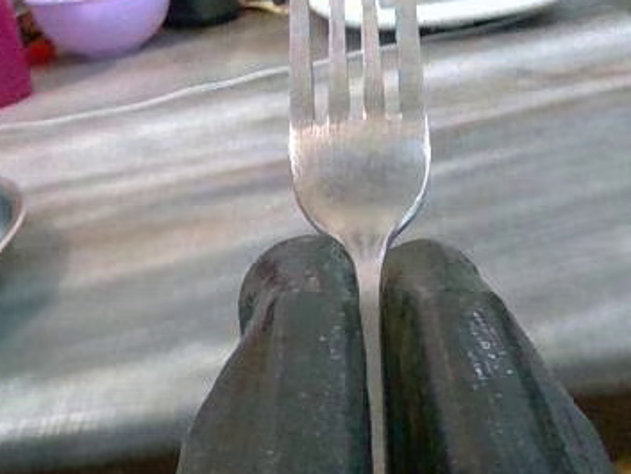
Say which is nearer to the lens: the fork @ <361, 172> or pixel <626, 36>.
The fork @ <361, 172>
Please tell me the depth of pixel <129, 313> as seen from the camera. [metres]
0.289 m
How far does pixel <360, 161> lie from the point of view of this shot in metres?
0.119 m
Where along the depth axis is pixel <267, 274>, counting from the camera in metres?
0.091 m
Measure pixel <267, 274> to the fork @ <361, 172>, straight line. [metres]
0.034 m
